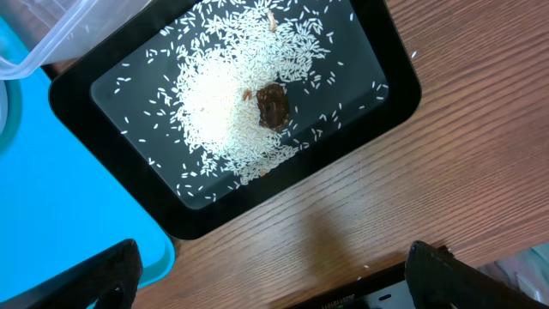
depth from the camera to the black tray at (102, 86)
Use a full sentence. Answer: The z-distance from the camera to the black tray at (102, 86) is 10.2 inches.
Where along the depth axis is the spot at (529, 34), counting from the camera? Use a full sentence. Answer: As far as I can tell, the spot at (529, 34) is 10.2 inches from the camera.
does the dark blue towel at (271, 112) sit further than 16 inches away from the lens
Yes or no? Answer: I can't see the dark blue towel here.
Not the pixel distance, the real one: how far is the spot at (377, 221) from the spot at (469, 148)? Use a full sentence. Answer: The actual distance between the spot at (377, 221) and the spot at (469, 148) is close to 5.1 inches.
